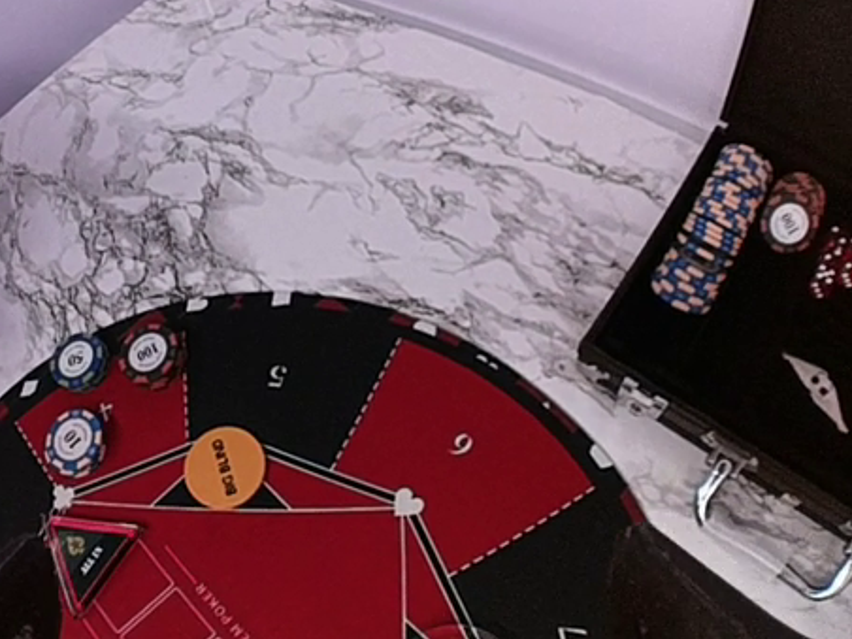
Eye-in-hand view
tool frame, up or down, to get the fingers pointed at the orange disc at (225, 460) down
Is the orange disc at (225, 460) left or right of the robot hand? left
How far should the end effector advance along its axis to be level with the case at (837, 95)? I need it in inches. 9.8 in
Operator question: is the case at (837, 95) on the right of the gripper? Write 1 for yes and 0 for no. 1
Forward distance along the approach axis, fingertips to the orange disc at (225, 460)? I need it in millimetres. 204 mm
